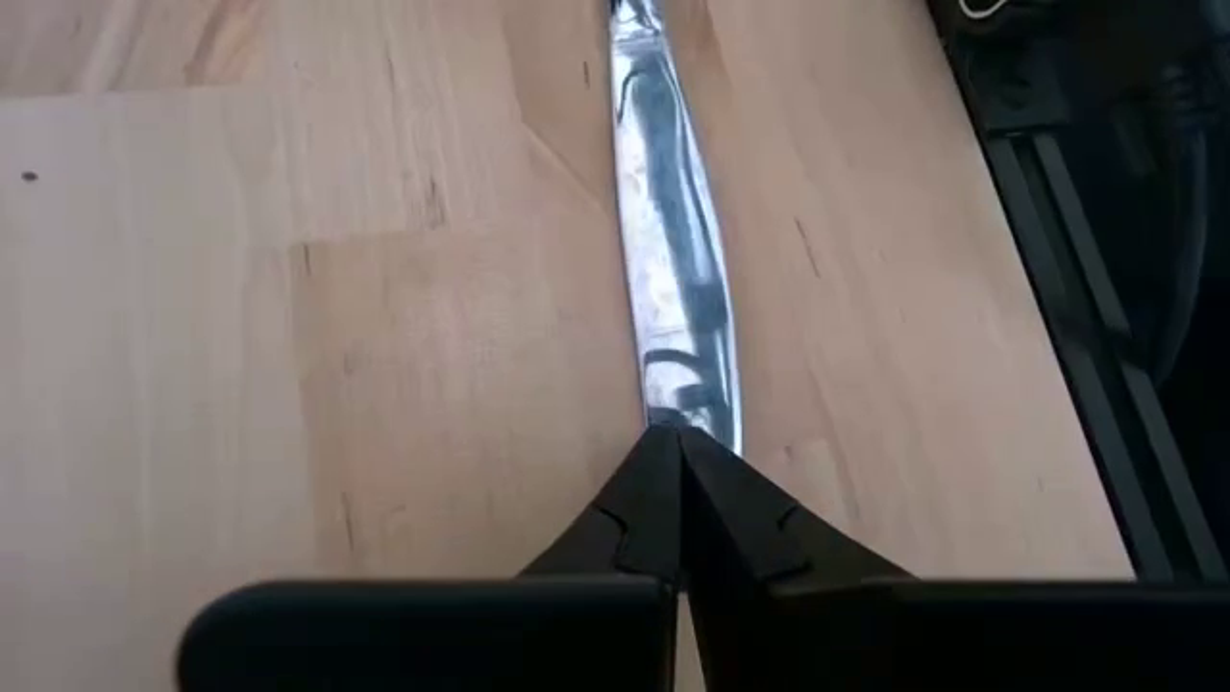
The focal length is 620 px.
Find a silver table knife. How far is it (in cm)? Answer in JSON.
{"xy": [667, 220], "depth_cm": 11.8}
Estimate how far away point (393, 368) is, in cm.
10.8
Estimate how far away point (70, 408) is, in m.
0.10
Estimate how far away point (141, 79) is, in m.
0.11
